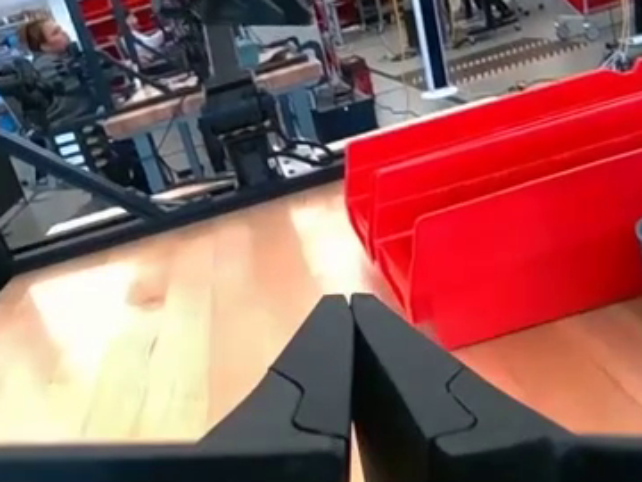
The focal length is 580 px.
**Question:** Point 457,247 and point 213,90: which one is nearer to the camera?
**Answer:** Point 457,247

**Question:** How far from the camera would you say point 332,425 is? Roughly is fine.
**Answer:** 6 cm

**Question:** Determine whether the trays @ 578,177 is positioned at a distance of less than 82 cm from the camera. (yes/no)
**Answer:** Yes

